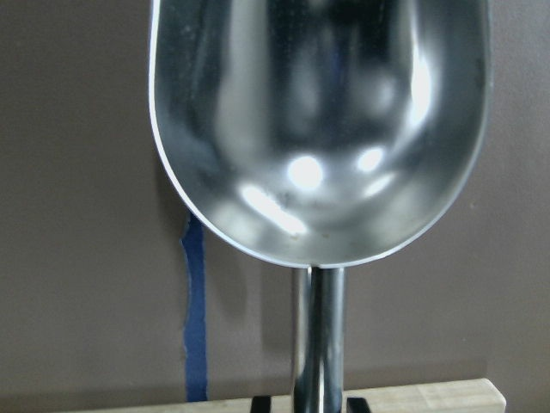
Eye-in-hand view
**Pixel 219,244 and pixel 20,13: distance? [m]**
roughly 0.108 m

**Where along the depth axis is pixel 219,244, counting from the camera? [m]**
roughly 0.167 m

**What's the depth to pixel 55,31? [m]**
roughly 0.135 m

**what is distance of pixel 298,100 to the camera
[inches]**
roughly 5.4 in

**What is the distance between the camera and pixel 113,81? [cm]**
roughly 14.3 cm

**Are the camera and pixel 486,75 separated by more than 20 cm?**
no

